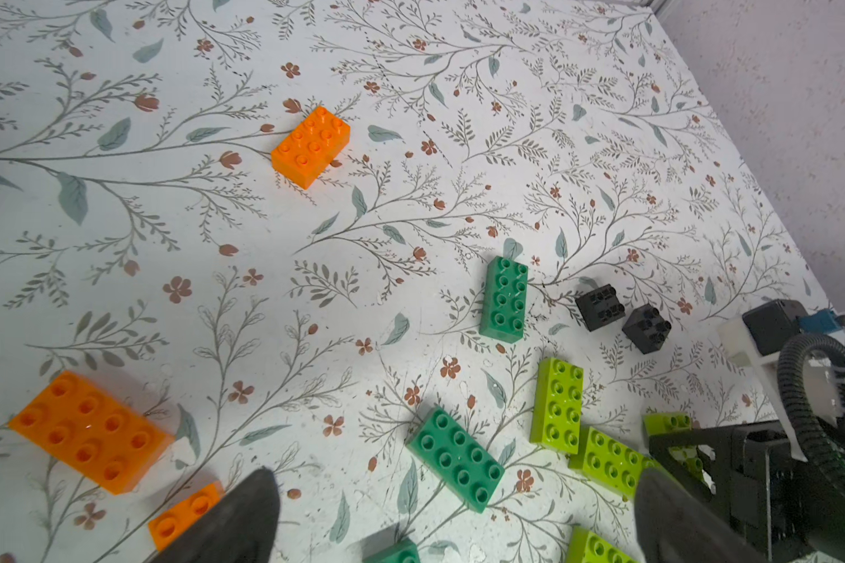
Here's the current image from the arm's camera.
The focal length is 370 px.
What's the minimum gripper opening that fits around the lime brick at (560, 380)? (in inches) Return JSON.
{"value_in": 1.5}
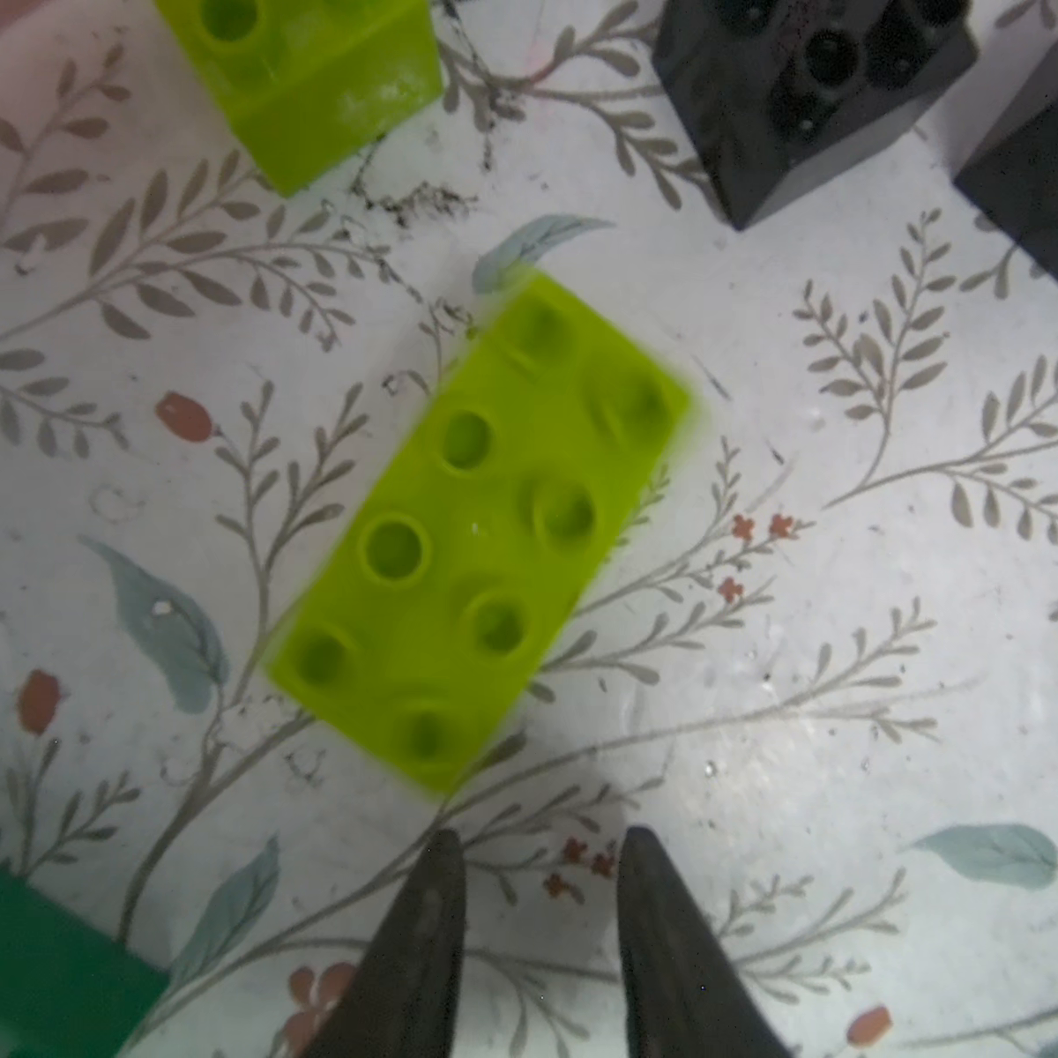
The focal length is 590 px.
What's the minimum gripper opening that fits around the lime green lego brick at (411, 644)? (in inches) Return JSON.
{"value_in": 1.4}
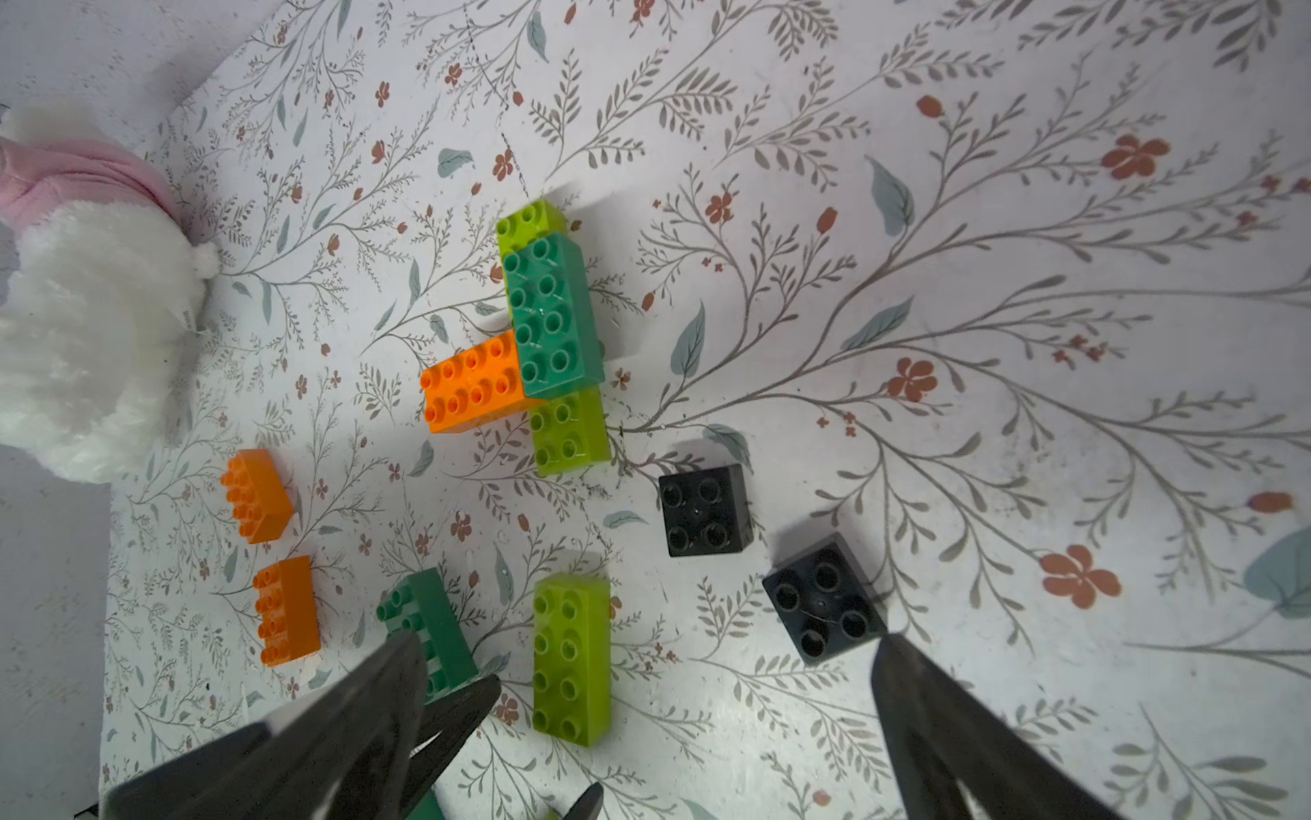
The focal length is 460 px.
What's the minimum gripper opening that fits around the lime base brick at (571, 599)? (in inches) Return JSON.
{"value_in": 1.4}
